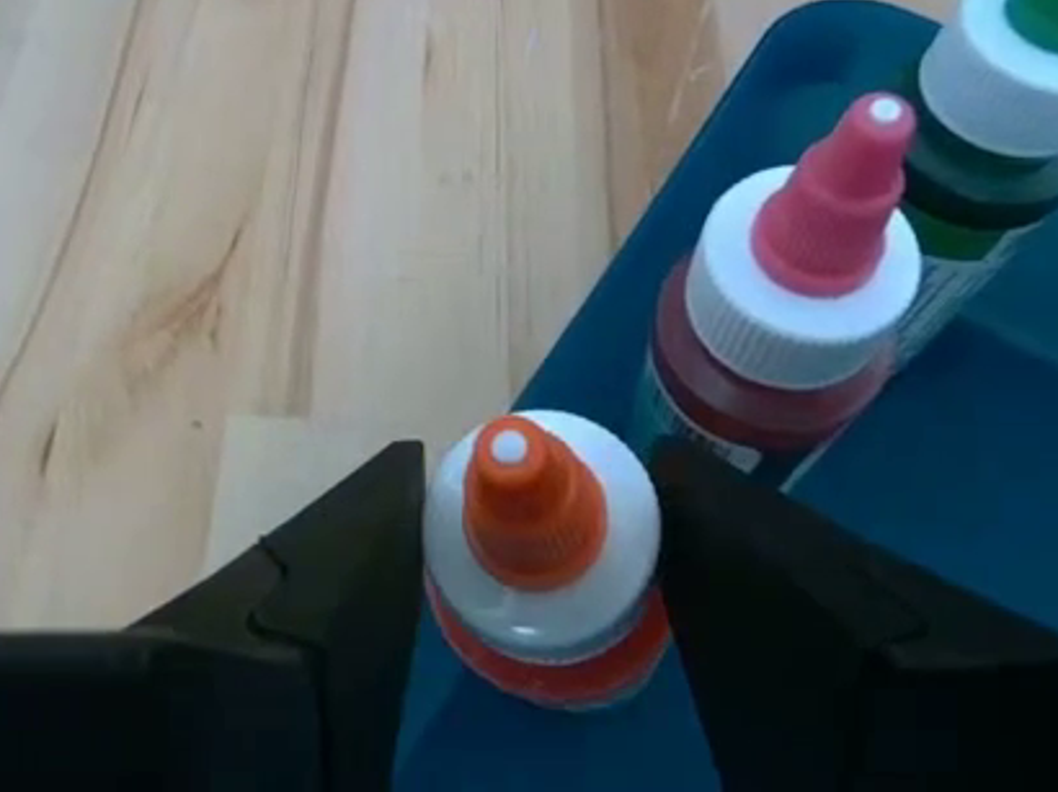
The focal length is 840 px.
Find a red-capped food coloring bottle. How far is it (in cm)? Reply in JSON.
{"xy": [785, 300], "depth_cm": 10.0}
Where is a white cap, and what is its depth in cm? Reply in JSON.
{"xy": [1025, 99], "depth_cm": 11.6}
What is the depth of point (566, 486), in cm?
8.3
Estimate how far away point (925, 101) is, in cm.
12.8
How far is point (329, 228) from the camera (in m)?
0.228
